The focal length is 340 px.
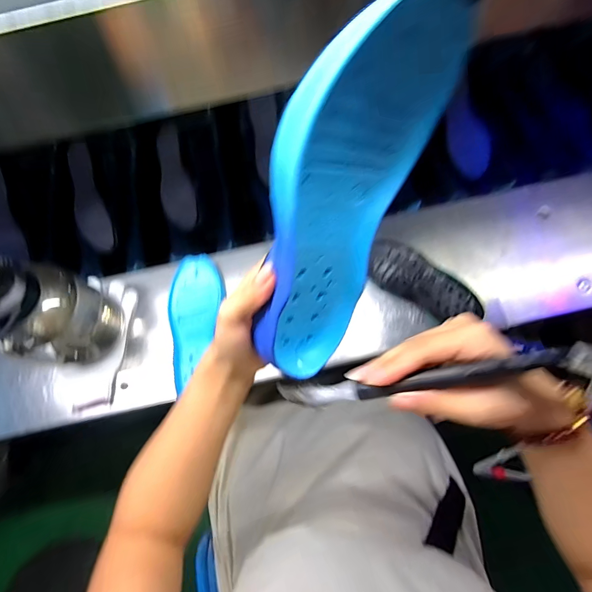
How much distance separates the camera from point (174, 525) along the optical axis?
289 mm

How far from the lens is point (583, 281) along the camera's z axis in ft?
1.887

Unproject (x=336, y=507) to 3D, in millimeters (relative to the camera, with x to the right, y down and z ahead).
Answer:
(45, 241, 393)

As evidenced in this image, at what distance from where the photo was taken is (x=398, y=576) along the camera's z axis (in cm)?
24.4

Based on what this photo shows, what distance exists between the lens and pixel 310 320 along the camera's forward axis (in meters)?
0.278

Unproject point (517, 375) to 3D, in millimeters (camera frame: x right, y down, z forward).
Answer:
(139, 49, 220)

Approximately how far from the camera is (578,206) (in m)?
0.605

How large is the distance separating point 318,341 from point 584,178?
64.8cm

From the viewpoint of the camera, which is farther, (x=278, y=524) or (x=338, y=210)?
(x=278, y=524)

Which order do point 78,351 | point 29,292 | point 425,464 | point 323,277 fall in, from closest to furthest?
point 323,277 < point 29,292 < point 425,464 < point 78,351

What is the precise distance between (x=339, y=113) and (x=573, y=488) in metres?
0.305

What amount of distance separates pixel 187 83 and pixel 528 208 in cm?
61.8

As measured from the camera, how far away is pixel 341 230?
24.1cm

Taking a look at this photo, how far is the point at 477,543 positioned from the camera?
1.418 ft

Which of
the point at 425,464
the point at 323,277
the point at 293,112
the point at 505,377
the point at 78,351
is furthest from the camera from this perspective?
the point at 78,351

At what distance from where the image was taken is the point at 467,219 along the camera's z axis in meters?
0.572

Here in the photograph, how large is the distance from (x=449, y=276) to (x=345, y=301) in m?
0.347

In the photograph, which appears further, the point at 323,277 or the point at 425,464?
the point at 425,464

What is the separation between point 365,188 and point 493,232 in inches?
18.10

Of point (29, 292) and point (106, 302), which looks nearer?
point (29, 292)

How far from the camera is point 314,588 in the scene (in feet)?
0.711

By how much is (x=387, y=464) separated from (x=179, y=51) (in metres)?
0.657

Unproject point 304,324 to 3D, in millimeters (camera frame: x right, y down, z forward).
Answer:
(6, 22, 278)
